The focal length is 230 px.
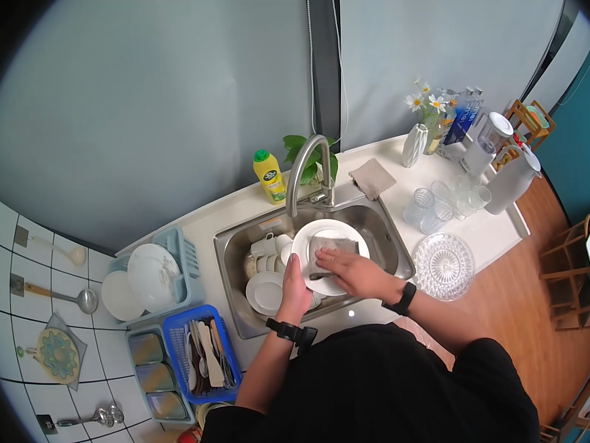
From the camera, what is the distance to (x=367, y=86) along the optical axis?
0.653 metres

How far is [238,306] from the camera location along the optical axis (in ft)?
2.399

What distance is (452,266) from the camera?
610mm

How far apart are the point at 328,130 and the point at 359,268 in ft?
1.822

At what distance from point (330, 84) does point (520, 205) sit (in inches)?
104.87

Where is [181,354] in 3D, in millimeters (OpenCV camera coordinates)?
(-393, 436, 596)

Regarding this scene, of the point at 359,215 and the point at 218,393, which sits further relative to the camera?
the point at 359,215

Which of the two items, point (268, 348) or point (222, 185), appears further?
point (222, 185)

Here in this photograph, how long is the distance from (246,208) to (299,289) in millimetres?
433

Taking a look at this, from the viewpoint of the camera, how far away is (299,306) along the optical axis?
47.5 cm

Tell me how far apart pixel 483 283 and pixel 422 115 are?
1.407 meters

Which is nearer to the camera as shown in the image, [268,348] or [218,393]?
[268,348]

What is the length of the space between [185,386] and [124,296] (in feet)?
1.335

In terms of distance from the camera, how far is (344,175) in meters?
0.797

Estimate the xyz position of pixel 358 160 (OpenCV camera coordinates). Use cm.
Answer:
(23.4, -23.0, 80.5)

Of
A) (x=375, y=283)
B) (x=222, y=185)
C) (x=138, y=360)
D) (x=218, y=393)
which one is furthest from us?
(x=222, y=185)

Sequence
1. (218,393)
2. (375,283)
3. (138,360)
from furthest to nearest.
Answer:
1. (138,360)
2. (218,393)
3. (375,283)

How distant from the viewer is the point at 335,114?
0.712 metres

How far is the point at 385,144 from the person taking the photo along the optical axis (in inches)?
31.40

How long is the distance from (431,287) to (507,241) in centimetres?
40.7

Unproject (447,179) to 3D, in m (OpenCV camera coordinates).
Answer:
(0.579, -0.172, 0.715)

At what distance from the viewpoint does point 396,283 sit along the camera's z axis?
15.87 inches

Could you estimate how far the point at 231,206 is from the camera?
31.86 inches
